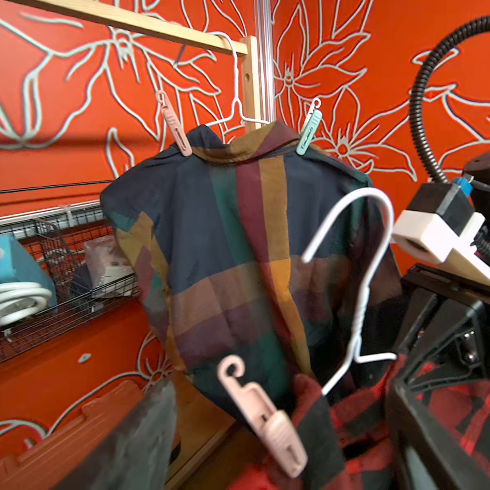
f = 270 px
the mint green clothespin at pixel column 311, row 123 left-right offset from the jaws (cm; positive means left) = -4
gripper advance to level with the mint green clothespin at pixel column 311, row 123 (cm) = 34
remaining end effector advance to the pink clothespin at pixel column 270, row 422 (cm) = 2
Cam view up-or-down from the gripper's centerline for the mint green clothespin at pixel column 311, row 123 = up
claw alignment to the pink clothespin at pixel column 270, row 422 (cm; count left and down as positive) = (1, 6)
